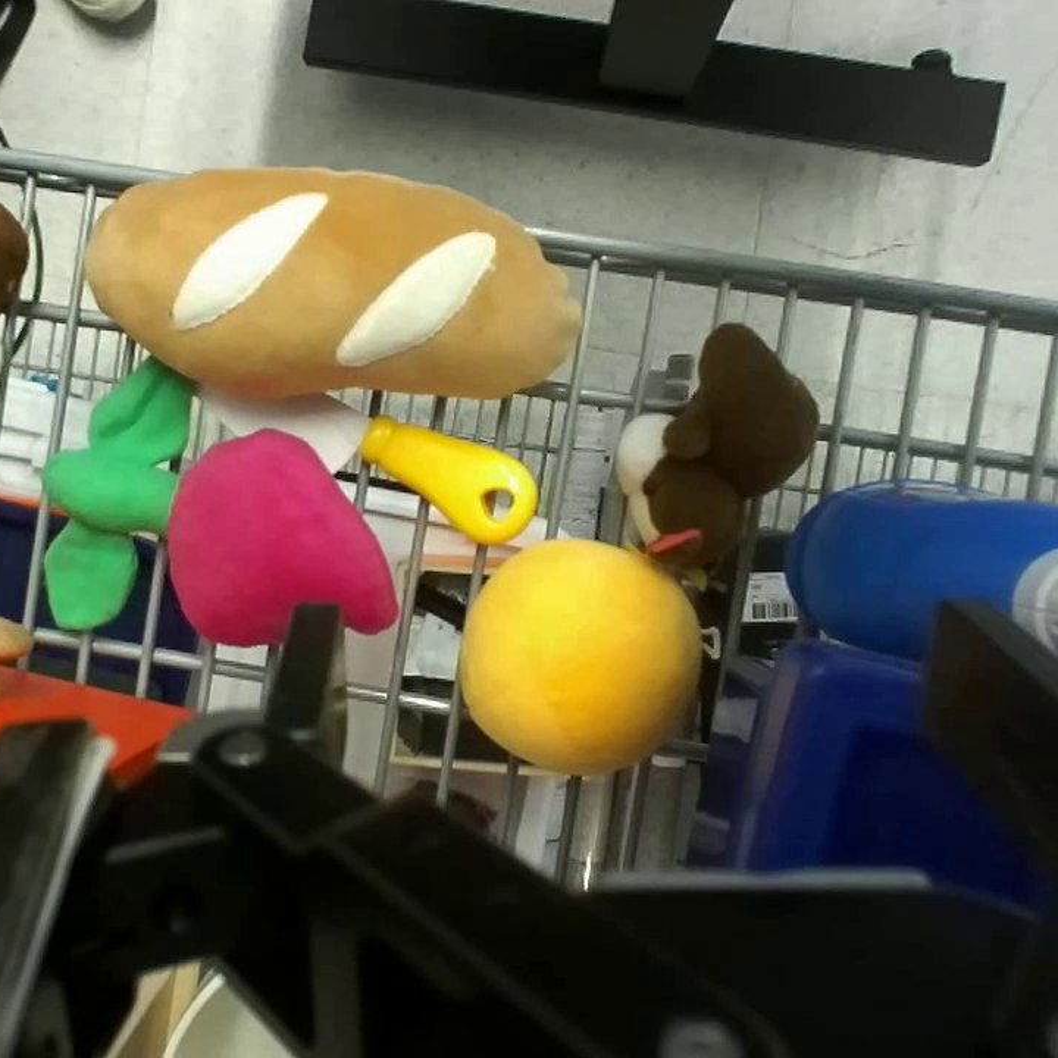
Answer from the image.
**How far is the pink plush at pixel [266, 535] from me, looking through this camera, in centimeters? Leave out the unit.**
30.0

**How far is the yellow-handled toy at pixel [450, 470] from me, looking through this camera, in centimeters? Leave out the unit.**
32.3

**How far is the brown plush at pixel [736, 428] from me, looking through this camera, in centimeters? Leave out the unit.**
29.2

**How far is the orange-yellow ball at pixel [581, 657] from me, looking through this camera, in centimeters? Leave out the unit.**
28.2

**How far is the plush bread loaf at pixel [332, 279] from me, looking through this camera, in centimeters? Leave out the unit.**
28.2

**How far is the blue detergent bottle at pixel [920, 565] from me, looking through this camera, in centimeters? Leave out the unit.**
25.2

